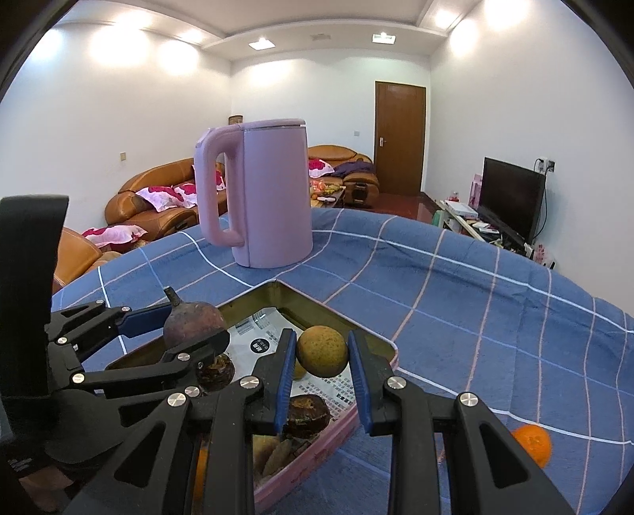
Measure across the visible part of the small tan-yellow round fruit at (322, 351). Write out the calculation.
True span: about 2.6 cm
Endpoints: (321, 378), (323, 325)
Span in the image = sqrt((323 - 321)^2 + (378 - 325)^2) = 53 px
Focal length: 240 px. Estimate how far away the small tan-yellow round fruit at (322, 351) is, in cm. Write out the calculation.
Depth = focal length * true span / span in the image = 240 * 2.6 / 53 = 11.8 cm
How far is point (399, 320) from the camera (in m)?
0.257
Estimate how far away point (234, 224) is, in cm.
32.7
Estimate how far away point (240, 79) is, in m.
3.263
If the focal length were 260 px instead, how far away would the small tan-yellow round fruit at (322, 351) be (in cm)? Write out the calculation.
Depth = focal length * true span / span in the image = 260 * 2.6 / 53 = 12.8 cm
